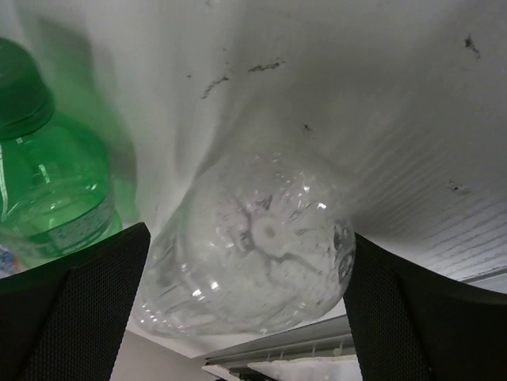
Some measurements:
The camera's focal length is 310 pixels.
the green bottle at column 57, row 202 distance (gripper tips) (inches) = 3.2
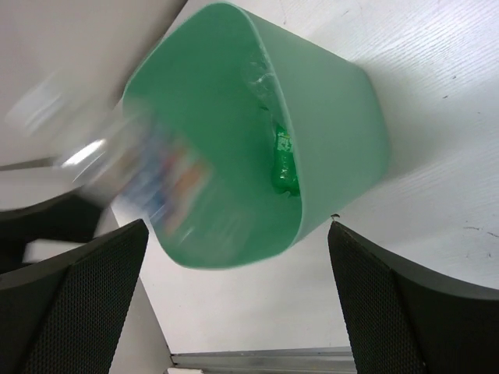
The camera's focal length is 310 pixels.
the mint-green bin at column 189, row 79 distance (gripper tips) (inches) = 9.5
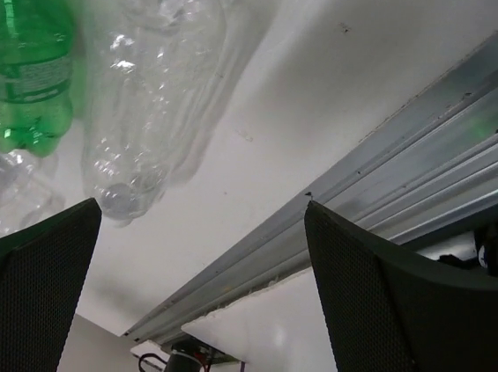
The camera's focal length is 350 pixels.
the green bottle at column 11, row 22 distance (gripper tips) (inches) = 5.2
